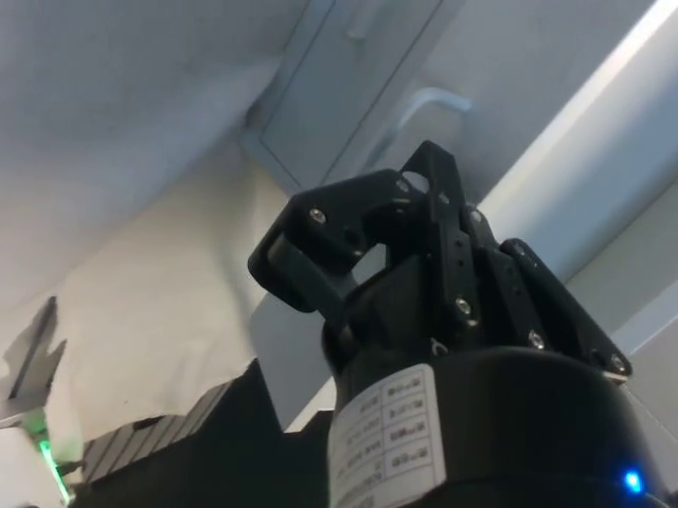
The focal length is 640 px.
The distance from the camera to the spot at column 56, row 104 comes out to 42 cm.
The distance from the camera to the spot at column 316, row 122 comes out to 52 cm.
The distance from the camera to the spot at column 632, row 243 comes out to 41 cm.
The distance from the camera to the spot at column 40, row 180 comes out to 46 cm.
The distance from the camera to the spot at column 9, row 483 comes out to 63 cm.
